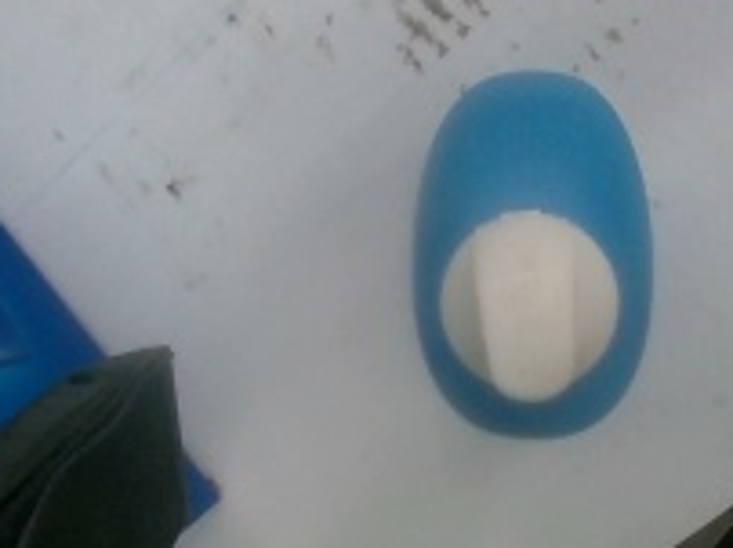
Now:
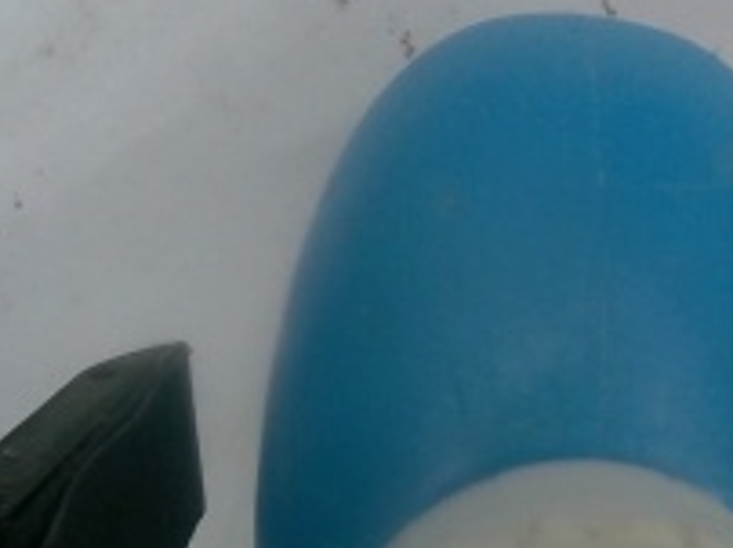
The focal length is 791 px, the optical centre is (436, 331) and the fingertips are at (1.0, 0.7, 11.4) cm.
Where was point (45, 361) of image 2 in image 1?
[239, 326]
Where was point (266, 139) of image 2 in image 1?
[376, 164]
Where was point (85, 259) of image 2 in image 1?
[263, 256]
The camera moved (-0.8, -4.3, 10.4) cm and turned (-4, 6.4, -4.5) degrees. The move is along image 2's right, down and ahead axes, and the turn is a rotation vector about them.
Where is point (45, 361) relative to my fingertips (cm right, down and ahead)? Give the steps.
Same point in image 1: (239, 326)
Lens distortion: small
Without the rotation = (239, 326) rotated by (4, -6.4, 4.5) degrees = (144, 250)
Shift in y = 250 - 361 = -111 px
Pixels from centre = 250 - 331 = -81 px
Depth = (focal length × move down - pixels from centre × move ahead) / shift = (791 × (-4.3) - (-81) × 10.4) / (-111) = (-3401.3 - (-842.4)) / (-111) = -2558.9 / (-111) = 23.1 cm
Right of the camera = (x - centre x) × depth / focal length = (45 - 436) × 23.1 / 791 = -11.4 cm
Down from the camera = (y - centre y) × depth / focal length = (361 - 331) × 23.1 / 791 = 0.9 cm
From the fingertips = (right, down, depth) - fingertips = (-11.4, 0.9, 23.1) - (1.0, 0.7, 11.4) = (-12.4, 0.2, 11.7) cm
Between the fingers? no
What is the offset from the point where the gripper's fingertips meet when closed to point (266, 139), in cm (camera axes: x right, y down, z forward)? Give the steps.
Same point in image 1: (376, 164)
Lens distortion: small
Without the rotation = (376, 164) rotated by (4, -6.4, 4.5) degrees = (300, 95)
Shift in y = 95 - 139 = -44 px
Pixels from centre = 95 - 331 = -236 px
Depth = (focal length × move down - pixels from centre × move ahead) / shift = (791 × (-4.3) - (-236) × 10.4) / (-44) = (-3401.3 - (-2454.4)) / (-44) = -946.9 / (-44) = 21.5 cm
Right of the camera = (x - centre x) × depth / focal length = (266 - 436) × 21.5 / 791 = -4.6 cm
Down from the camera = (y - centre y) × depth / focal length = (139 - 331) × 21.5 / 791 = -5.2 cm
From the fingertips = (right, down, depth) - fingertips = (-4.6, -5.2, 21.5) - (1.0, 0.7, 11.4) = (-5.6, -5.9, 10.1) cm
Between the fingers? no
